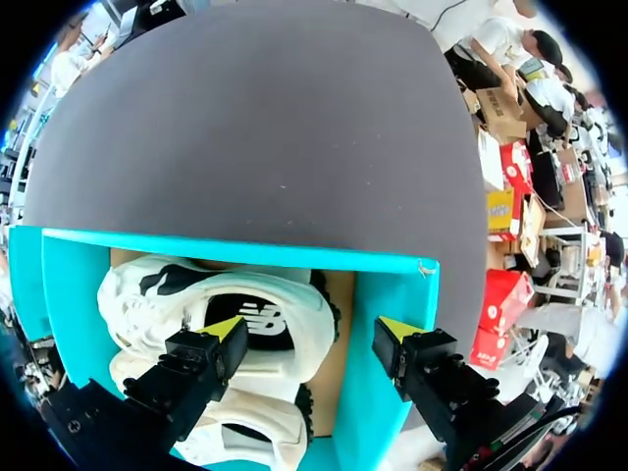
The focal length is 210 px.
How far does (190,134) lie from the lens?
0.222 metres

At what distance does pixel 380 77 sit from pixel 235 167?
0.878 feet

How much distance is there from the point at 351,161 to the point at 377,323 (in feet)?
0.642

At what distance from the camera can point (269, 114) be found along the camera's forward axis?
0.230 meters

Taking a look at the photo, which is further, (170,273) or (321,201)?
(321,201)

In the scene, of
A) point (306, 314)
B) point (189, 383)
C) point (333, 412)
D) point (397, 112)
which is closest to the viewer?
point (189, 383)

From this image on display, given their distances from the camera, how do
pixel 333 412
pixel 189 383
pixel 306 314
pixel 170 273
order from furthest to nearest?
pixel 333 412, pixel 170 273, pixel 306 314, pixel 189 383

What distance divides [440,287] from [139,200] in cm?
43.4

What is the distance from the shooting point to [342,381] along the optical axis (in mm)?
221

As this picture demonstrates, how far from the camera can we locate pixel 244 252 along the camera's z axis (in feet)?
0.287

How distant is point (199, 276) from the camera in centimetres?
15.5

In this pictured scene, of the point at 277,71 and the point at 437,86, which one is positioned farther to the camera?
the point at 437,86

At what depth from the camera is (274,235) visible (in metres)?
0.226

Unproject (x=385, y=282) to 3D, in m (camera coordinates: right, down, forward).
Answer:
(0.055, 0.032, 0.149)

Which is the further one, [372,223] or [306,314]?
[372,223]

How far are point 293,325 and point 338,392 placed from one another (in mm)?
190

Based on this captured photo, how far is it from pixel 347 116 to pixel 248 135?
0.430ft

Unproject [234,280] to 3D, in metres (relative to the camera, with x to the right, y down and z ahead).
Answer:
(-0.055, 0.028, 0.137)

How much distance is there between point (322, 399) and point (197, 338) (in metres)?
0.235

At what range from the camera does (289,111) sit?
232 millimetres

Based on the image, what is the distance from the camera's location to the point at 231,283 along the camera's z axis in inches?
5.31

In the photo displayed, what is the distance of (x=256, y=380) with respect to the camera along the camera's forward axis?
185 mm

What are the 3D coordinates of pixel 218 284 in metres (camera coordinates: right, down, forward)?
(-0.065, 0.030, 0.131)
